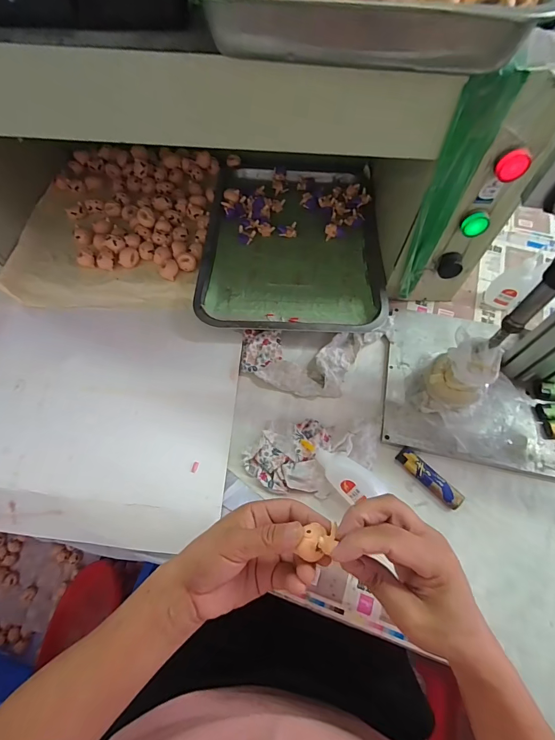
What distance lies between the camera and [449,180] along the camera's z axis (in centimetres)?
34.7

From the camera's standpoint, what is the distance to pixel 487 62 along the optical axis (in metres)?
0.248

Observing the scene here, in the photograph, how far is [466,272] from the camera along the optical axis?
46.1cm

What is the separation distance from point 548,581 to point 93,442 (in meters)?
0.512

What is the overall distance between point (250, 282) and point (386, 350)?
0.217 m

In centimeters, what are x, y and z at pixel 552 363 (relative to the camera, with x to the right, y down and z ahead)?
(32.3, -0.7, 40.7)

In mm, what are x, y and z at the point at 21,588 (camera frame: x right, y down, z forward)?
(-584, 499, 792)

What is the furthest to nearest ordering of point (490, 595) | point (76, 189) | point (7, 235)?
point (76, 189)
point (7, 235)
point (490, 595)

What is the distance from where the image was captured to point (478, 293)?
0.526 meters

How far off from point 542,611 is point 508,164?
16.82 inches

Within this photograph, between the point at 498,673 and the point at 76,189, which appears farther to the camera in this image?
the point at 76,189

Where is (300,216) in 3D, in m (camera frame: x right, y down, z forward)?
(0.038, -0.251, 0.568)

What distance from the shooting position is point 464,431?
1.341 ft

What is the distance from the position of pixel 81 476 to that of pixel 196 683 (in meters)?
0.257

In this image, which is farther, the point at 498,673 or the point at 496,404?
the point at 496,404

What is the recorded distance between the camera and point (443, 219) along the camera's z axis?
15.26 inches

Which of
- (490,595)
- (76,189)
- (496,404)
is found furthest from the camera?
(76,189)

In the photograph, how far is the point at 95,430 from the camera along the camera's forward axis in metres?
0.415

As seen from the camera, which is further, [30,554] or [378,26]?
[30,554]

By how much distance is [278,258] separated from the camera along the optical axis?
533 millimetres

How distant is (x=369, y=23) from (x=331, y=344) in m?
0.309

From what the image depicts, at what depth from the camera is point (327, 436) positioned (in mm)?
418

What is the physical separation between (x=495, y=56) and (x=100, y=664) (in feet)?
1.783
